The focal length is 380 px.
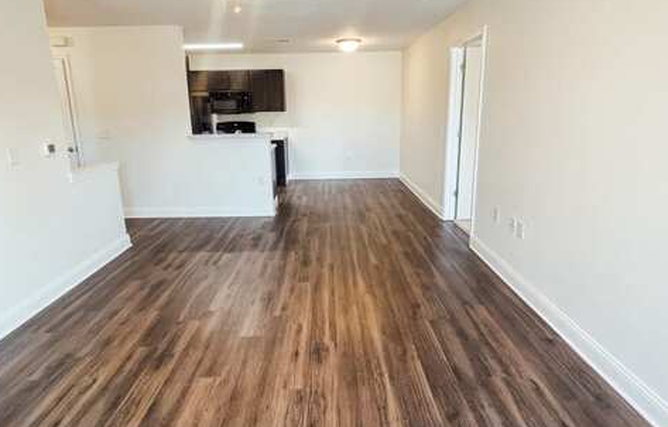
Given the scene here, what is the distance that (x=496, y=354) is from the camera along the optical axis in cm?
224

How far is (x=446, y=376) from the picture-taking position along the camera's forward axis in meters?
2.06

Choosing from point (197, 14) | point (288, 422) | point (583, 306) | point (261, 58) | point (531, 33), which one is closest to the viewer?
point (288, 422)

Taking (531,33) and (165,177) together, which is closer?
(531,33)

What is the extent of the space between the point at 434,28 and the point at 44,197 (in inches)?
184

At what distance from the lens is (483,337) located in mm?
2402

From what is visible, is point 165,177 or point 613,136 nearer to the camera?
point 613,136

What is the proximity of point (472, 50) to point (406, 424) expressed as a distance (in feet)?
12.6

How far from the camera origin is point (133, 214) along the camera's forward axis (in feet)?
16.7

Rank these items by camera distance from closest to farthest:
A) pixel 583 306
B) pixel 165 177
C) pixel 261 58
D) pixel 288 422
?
pixel 288 422 < pixel 583 306 < pixel 165 177 < pixel 261 58

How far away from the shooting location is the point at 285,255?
3.75m

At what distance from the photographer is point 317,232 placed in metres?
4.42

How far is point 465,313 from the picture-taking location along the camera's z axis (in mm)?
2675

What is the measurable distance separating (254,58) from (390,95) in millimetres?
2675

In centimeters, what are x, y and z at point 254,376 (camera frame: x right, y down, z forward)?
(-43, 87, 208)

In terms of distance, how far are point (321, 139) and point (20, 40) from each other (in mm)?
5193

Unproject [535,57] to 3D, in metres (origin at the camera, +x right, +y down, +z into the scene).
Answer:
(1.40, -1.09, 2.58)

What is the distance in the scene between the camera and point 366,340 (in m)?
2.38

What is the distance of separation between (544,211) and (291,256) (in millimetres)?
2201

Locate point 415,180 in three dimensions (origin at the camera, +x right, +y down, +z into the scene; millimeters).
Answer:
(1345, -559, 6233)

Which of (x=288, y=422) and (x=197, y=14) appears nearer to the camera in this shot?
(x=288, y=422)

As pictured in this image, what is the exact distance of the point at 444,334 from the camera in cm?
243

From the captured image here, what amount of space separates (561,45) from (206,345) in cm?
286
